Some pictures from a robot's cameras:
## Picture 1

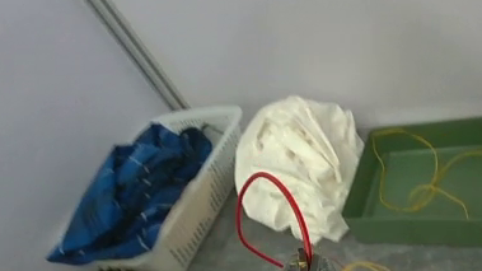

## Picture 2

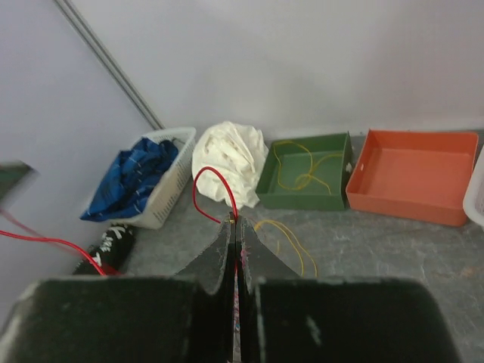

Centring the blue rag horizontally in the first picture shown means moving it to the right.
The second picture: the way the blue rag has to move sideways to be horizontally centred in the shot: right.
